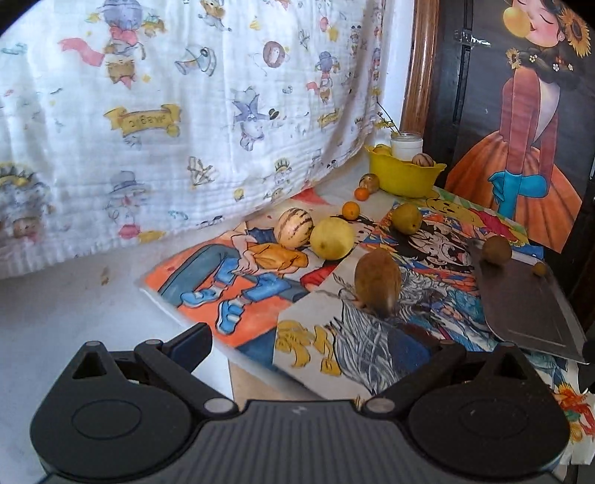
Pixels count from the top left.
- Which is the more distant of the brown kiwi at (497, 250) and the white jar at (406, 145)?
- The white jar.
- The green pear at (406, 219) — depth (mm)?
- 435 mm.
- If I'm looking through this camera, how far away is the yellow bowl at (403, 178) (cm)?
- 59.1 cm.
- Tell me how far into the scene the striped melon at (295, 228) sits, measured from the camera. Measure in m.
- 0.351 m.
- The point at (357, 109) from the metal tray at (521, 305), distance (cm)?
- 48.7 cm.
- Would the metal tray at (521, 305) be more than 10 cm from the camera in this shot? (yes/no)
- Yes.
